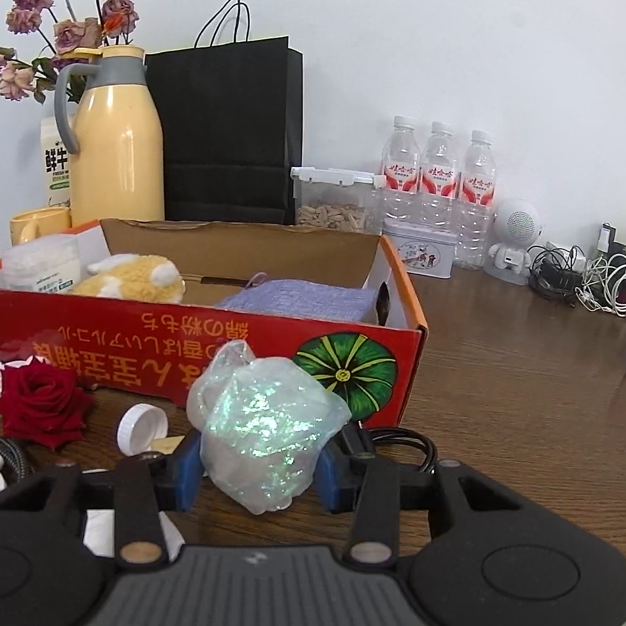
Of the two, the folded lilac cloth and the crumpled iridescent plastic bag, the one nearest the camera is the crumpled iridescent plastic bag.
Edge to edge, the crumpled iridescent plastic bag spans 49 mm.
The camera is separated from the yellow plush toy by 288 mm.
